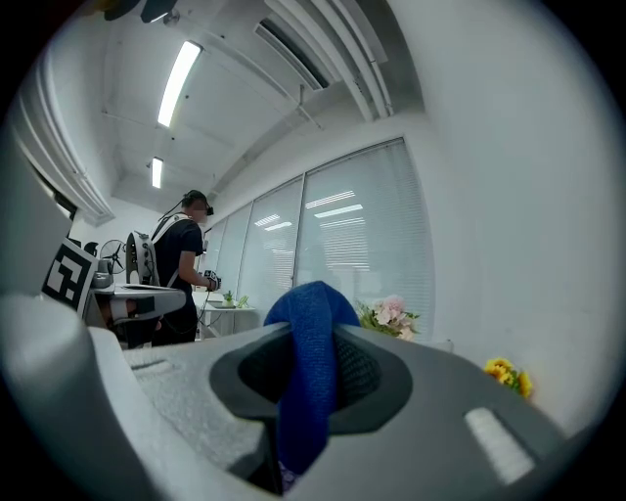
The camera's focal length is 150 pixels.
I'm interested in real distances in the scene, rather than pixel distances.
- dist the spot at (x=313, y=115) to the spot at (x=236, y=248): 95.5 inches
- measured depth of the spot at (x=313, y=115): 70.7 inches
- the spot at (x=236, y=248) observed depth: 88.8 inches
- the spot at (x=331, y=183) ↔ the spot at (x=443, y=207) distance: 39.1 inches
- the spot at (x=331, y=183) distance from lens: 54.2 inches
